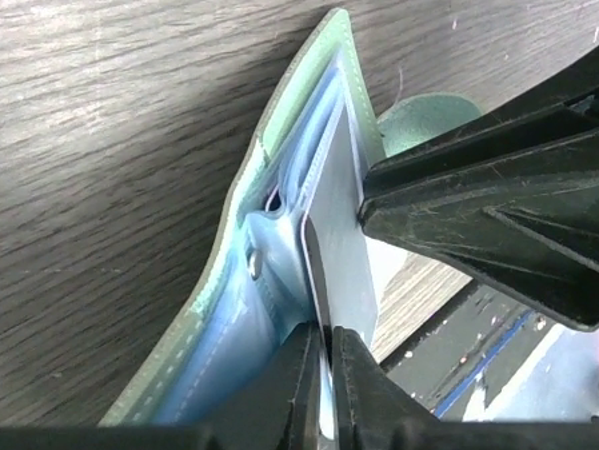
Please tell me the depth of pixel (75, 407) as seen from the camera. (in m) 0.135
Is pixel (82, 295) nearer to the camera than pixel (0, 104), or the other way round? pixel (0, 104)
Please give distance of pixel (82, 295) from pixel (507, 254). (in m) 0.118
